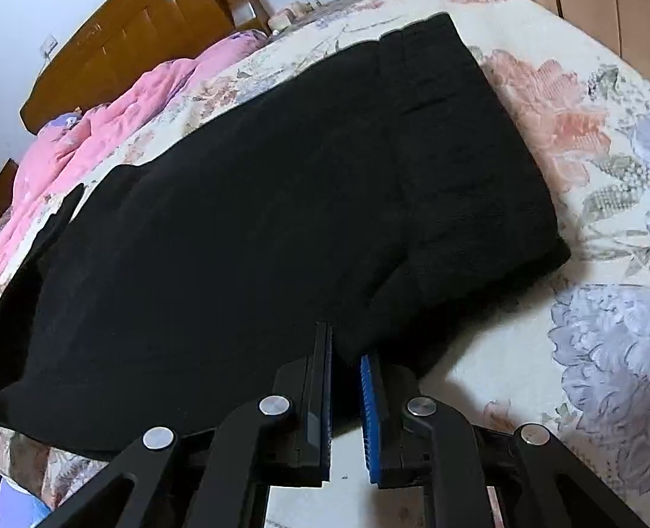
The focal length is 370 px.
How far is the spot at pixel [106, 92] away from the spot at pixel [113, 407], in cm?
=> I'd say 205.6 cm.
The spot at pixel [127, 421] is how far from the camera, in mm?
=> Estimated at 169 mm.
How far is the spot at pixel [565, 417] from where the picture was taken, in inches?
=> 3.4 in, roughly.
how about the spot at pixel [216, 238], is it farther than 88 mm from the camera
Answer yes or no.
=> Yes
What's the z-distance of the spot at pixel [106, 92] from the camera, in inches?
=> I'd estimate 63.3 in.
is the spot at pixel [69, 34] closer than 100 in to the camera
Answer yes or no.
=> Yes
